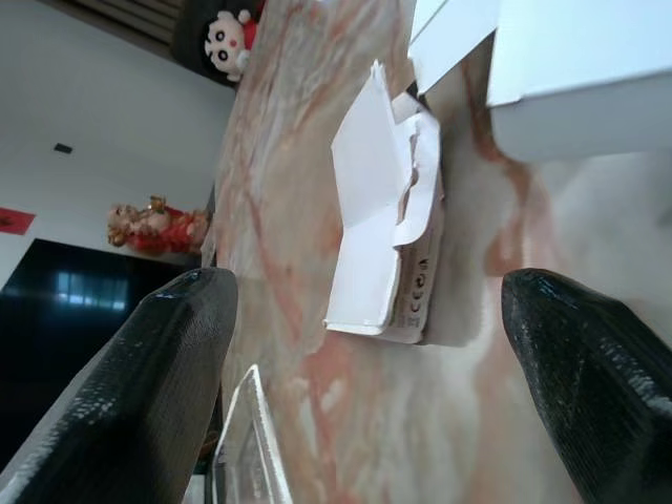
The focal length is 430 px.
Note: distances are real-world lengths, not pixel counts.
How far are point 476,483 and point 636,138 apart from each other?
0.106 metres

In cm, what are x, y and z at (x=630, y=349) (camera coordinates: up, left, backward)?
(-1.5, -4.3, -6.3)

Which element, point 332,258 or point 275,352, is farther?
point 275,352

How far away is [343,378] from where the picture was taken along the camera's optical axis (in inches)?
8.50

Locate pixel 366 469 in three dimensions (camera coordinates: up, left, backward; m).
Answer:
(-0.094, -0.012, -0.180)

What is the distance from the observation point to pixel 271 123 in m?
0.498

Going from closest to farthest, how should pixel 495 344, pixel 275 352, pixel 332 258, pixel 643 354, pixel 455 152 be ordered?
pixel 643 354 < pixel 495 344 < pixel 455 152 < pixel 332 258 < pixel 275 352

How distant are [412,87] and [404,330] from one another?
93 mm

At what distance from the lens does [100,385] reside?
0.188ft

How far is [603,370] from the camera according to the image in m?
0.065

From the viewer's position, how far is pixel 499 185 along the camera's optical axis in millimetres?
143

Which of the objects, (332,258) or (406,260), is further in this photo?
(332,258)

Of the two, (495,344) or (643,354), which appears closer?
(643,354)

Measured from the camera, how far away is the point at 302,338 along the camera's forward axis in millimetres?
274

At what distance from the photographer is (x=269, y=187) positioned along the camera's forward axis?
0.443 metres

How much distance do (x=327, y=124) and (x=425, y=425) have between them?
23.2 centimetres

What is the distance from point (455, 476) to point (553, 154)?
104mm

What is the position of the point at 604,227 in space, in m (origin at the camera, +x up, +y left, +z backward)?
(0.006, -0.067, -0.107)

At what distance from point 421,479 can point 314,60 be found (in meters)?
0.354

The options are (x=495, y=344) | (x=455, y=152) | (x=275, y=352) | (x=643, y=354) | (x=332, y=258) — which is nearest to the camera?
(x=643, y=354)

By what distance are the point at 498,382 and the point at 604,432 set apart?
65 mm

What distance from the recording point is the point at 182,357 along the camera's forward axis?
0.067 m

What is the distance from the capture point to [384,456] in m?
0.172
